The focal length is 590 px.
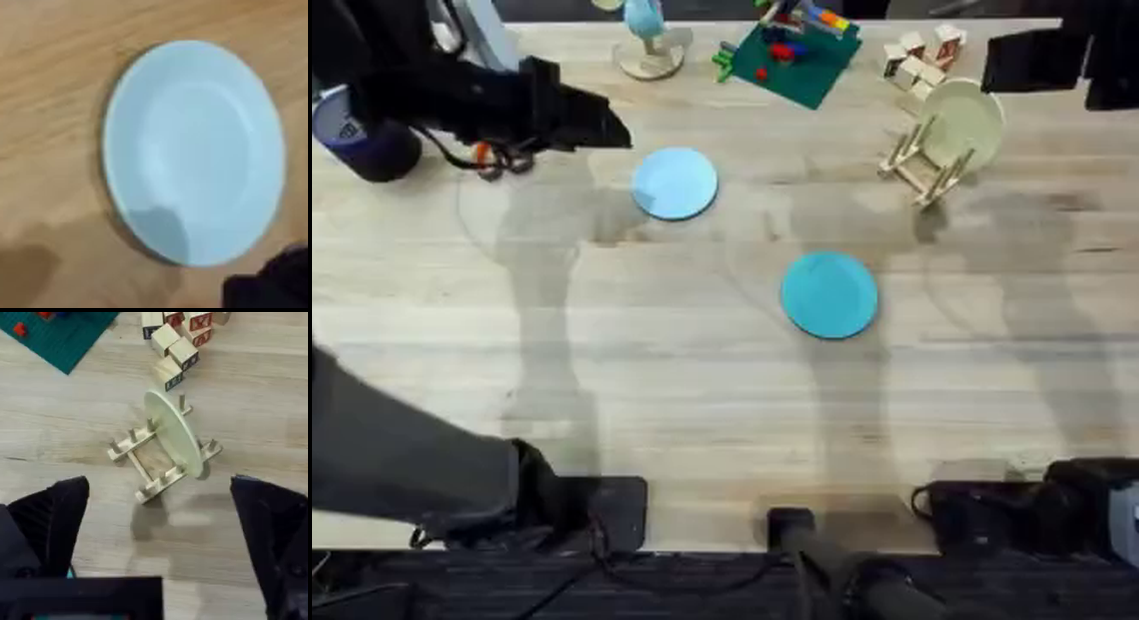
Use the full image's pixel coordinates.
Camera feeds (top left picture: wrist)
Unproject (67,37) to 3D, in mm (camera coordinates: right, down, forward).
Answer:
(-38, -51, 275)

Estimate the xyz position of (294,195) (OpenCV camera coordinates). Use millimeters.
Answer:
(84, 25, 346)

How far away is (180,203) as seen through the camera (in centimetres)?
29.7

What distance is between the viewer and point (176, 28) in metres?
0.309

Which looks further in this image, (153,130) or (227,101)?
(227,101)

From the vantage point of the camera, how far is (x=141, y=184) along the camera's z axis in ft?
0.934

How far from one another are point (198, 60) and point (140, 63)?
0.116ft

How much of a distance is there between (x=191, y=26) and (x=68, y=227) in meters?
0.125

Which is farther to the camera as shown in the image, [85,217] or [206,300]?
[206,300]

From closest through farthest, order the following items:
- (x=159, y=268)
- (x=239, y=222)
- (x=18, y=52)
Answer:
(x=18, y=52), (x=159, y=268), (x=239, y=222)

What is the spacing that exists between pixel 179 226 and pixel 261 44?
0.120 meters

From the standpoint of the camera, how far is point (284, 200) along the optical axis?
34.2 centimetres

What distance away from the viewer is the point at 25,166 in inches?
10.14

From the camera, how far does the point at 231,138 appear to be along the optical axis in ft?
1.044

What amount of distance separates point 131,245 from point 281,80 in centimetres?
13.9

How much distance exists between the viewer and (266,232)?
1.086 ft

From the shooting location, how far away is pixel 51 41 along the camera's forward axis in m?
0.271
